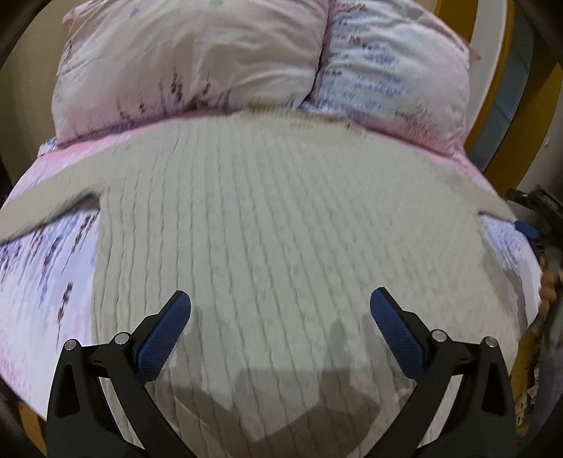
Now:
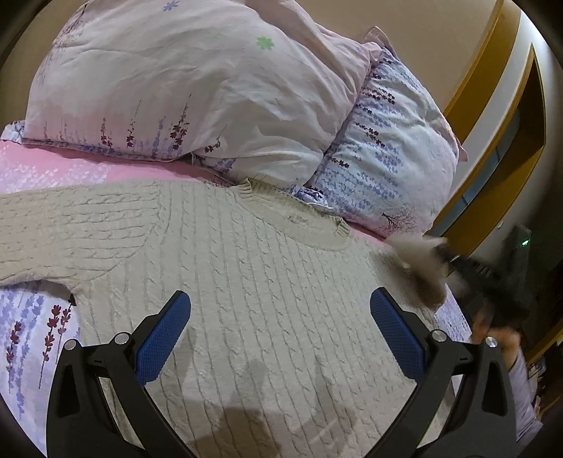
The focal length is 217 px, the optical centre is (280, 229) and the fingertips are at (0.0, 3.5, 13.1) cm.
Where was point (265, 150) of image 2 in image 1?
[251, 76]
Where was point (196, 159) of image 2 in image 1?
[201, 105]
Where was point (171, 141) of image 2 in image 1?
[174, 96]
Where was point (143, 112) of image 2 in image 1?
[145, 82]
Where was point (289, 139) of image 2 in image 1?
[269, 62]
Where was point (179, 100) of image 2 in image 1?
[168, 64]
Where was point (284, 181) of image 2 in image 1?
[279, 97]
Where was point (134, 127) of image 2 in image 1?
[142, 96]
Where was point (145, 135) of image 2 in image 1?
[152, 98]
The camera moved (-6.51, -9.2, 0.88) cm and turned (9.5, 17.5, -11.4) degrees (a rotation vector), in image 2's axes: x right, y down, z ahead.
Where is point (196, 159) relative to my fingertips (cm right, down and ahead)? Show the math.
In image 1: (201, 105)
Lens distortion: too large to triangulate
Depth ≈ 28.6 cm
Right of the camera ≈ -12.3 cm
Down from the camera ≈ -10.1 cm
From the fingertips = (right, down, depth) − fingertips = (-12.3, -10.1, 28.6) − (0.0, 3.5, 13.1) = (-12.3, -13.6, 15.5) cm
If I closed now, would that point be between the fingertips? no
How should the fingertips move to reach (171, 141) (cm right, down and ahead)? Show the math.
In image 1: (174, 96)
Lens distortion: too large to triangulate
Depth ≈ 22.7 cm
Right of the camera ≈ -13.5 cm
Down from the camera ≈ -10.9 cm
From the fingertips = (right, down, depth) − fingertips = (-13.5, -10.9, 22.7) − (0.0, 3.5, 13.1) = (-13.5, -14.4, 9.6) cm
If I closed now, would that point be between the fingertips? no
